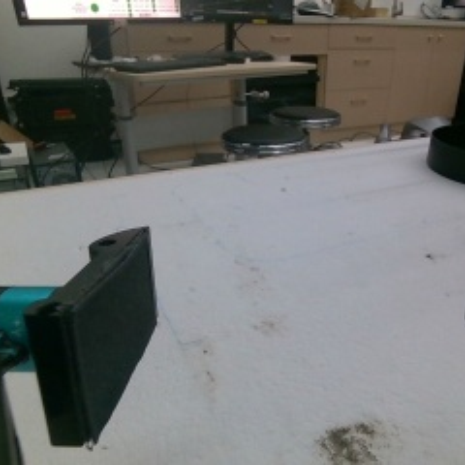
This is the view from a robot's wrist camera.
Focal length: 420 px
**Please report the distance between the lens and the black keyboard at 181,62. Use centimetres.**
About 159.8 centimeters.

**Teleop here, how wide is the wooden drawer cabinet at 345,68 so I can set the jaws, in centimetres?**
Roughly 21.1 centimeters.

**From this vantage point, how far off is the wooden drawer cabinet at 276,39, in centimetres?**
Close to 223.3 centimeters.

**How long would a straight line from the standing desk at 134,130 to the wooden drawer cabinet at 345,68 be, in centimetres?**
The distance is about 132.7 centimeters.

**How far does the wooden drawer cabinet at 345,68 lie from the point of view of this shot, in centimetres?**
About 250.2 centimeters.

